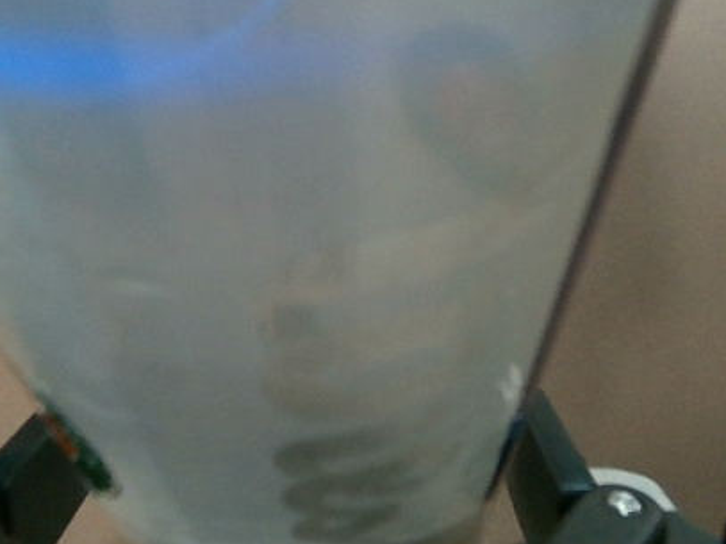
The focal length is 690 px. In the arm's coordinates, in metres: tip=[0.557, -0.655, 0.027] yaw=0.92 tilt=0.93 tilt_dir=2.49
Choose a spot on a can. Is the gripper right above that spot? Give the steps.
Can: at (288, 179)
Spot straight below the gripper: (304, 431)
Offset right in the image ≈ 0.001 m
Offset up in the image ≈ 0.008 m
Image right, in the arm's axes = (cos(yaw), sin(yaw)) = (cos(0.92), sin(0.92)) = (0.606, 0.796)
Image up, in the arm's axes = (-sin(yaw), cos(yaw)) = (-0.796, 0.606)
Move = offset right × image right + offset up × image up = 0.001 × (0.606, 0.796) + 0.008 × (-0.796, 0.606) = (-0.006, 0.006) m
Goal = tip + move = (0.557, -0.655) + (-0.006, 0.006) = (0.551, -0.649) m
Length of the move = √((-0.006)² + 0.006²) = 0.008 m
Lined up (within 0.02 m)? 0.008 < 0.02, so yes
